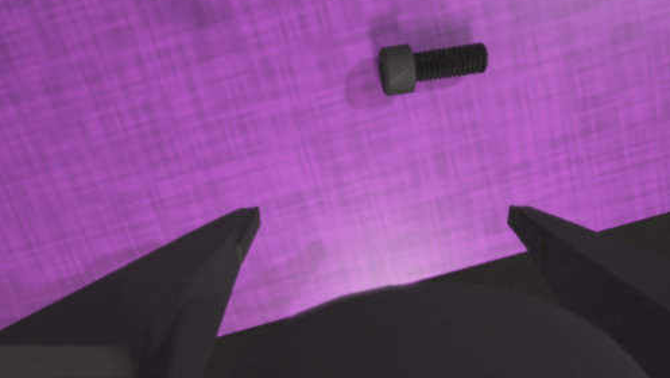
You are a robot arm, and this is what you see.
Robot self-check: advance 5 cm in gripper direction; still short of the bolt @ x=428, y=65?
yes
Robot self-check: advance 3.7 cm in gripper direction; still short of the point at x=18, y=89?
yes
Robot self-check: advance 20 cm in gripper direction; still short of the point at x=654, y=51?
no
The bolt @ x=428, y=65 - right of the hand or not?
yes
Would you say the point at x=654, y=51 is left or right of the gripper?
right
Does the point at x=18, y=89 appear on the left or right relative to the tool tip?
left
